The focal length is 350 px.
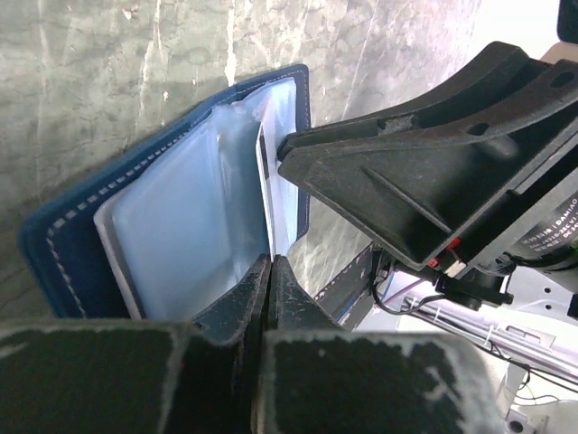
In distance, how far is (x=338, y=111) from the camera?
9.15 inches

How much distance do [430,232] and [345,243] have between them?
0.16 m

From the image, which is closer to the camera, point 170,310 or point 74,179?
point 74,179

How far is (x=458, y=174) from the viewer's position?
6.05 inches

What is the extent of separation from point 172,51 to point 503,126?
122 millimetres

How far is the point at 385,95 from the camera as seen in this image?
0.986 feet

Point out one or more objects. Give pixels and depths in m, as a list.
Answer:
- card holder (54, 244): 0.090 m

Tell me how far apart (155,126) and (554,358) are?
2.874 ft

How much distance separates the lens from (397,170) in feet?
0.50

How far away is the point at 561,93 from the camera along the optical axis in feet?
0.41

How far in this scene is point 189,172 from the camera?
11.8 cm

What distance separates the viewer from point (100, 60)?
9.7cm

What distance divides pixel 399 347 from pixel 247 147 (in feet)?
0.37

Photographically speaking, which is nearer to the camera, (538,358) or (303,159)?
(303,159)

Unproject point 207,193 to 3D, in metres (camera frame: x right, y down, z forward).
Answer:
(-0.029, -0.009, 0.128)

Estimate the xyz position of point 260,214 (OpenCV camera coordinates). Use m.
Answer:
(-0.011, -0.002, 0.145)

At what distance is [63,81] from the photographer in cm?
9.0

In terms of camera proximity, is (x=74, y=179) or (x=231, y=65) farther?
(x=231, y=65)
